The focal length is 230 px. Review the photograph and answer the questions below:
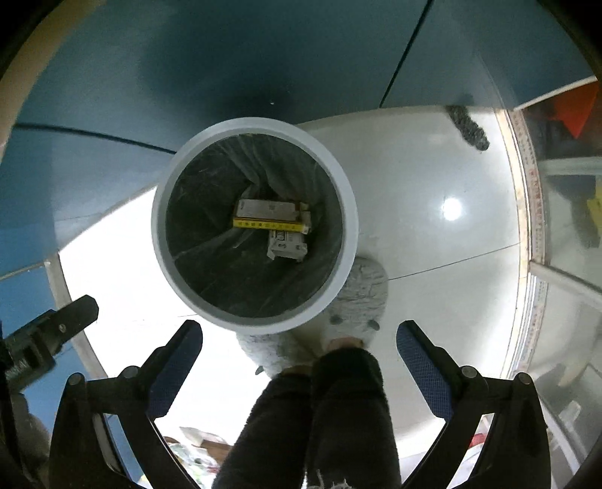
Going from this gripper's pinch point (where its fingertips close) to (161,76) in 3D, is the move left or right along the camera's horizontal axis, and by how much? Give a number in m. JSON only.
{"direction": "left", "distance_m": 0.125}

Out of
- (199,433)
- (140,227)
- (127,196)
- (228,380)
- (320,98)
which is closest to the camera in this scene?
(320,98)

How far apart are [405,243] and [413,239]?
0.021 meters

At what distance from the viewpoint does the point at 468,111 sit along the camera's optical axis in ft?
1.244

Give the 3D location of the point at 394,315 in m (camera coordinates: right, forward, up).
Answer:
(0.234, 0.538, -0.161)

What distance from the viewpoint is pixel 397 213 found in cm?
48.5

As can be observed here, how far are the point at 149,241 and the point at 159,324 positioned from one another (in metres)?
0.271

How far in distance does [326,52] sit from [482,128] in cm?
51.5

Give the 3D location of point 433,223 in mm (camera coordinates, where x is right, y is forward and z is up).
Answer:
(309, 481, 65)

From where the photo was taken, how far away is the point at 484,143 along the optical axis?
409 mm

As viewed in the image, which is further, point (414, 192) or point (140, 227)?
point (140, 227)

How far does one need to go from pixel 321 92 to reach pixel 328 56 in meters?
0.094

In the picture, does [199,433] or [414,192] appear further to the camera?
[199,433]

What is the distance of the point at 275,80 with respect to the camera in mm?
208

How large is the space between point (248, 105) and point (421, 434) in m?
1.177

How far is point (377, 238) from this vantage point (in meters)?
0.502

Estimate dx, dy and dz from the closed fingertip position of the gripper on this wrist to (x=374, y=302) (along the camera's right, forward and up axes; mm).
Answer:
(170, 395, -84)

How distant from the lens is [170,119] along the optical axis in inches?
8.65

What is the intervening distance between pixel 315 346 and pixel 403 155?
0.497m

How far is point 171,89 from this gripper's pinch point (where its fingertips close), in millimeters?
237

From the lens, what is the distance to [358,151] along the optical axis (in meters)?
0.462

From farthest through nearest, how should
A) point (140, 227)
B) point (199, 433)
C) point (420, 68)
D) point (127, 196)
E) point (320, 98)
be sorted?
point (199, 433), point (140, 227), point (127, 196), point (320, 98), point (420, 68)

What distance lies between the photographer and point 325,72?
8.16 inches

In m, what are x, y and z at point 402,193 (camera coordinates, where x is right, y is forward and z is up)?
(0.223, 0.474, 0.129)

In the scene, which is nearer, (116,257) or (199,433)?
(116,257)

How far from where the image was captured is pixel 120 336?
0.663m

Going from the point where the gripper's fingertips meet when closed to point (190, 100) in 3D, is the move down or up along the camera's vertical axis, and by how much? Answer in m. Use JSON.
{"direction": "up", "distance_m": 0.205}
